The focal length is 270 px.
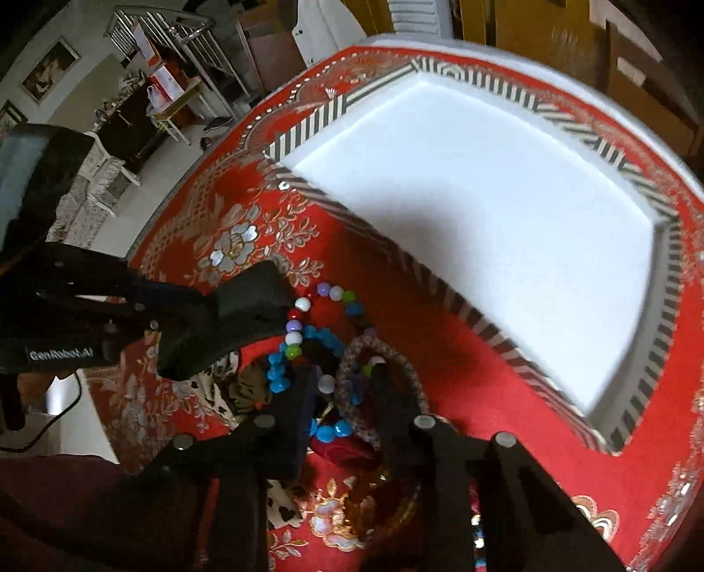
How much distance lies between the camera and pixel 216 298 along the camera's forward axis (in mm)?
164

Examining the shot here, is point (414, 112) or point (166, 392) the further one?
point (414, 112)

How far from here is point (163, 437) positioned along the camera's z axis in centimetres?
17.8

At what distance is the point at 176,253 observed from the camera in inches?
9.55

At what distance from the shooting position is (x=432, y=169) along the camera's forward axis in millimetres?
186

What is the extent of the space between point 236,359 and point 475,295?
163 mm

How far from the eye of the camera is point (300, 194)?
216 mm

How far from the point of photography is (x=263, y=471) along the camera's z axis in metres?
0.062

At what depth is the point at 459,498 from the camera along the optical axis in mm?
46

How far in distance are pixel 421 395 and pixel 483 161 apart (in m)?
0.185

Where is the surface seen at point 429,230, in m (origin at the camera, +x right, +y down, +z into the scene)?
(0.060, -0.047, 0.170)

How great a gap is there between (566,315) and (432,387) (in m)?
0.100

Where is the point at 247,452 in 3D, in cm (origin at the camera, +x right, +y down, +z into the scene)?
(-2.6, 4.3, 6.4)

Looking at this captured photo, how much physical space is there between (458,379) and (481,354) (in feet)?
0.064

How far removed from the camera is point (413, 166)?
19.2cm

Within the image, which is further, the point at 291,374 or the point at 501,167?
the point at 501,167
